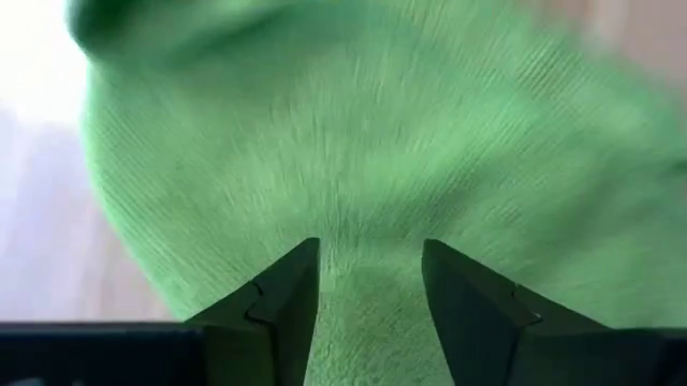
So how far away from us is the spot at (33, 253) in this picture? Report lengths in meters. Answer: I'd estimate 0.160 m.
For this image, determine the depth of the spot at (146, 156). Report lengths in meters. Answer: It's roughly 0.141 m from the lens.
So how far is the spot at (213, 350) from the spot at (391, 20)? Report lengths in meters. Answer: Roughly 0.134 m.
